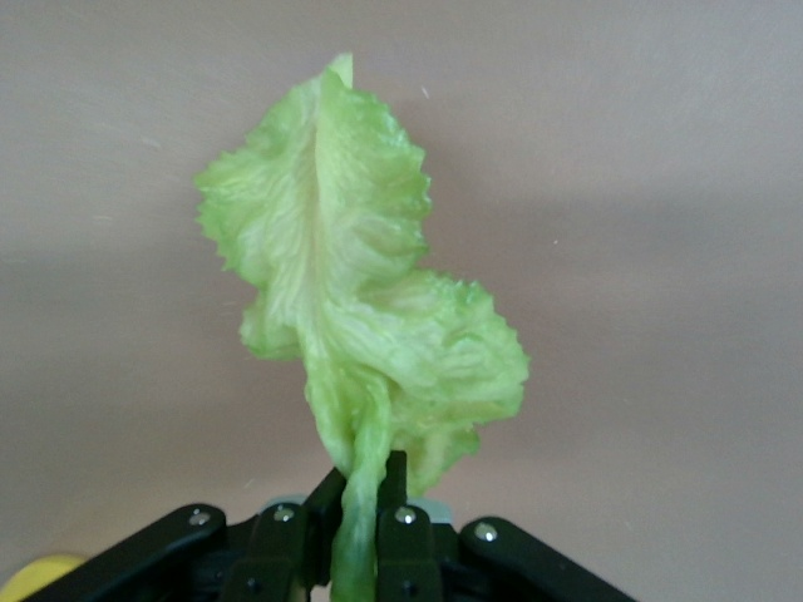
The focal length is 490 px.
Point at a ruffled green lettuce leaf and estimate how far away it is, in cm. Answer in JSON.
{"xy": [314, 210], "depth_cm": 13.2}
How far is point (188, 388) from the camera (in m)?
0.23
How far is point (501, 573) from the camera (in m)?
0.10
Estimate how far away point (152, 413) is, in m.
0.23
